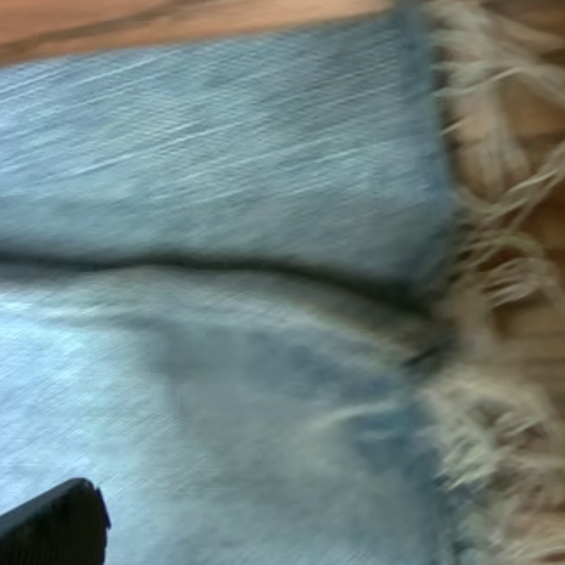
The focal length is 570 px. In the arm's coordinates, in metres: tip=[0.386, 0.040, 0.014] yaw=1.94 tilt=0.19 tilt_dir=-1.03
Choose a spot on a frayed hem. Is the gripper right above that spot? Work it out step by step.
Frayed hem: at (482, 412)
Where the gripper would land: (387, 431)
Gap right in the picture ≈ 0.018 m
Gap up in the picture ≈ 0.007 m
Picture right, in the arm's axes = (cos(yaw), sin(yaw)) = (cos(1.94), sin(1.94)) = (-0.361, 0.933)
Picture up, in the arm's axes = (-sin(yaw), cos(yaw)) = (-0.933, -0.361)
Move = gap right · picture right + gap up · picture up = 0.018 · (-0.361, 0.933) + 0.007 · (-0.933, -0.361) = (-0.013, 0.014) m
Target = tip + move = (0.386, 0.040) + (-0.013, 0.014) = (0.373, 0.054) m
Distance to move = √((-0.013)² + 0.014²) = 0.019 m
Lined up (within 0.02 m)? 0.019 < 0.02, so yes
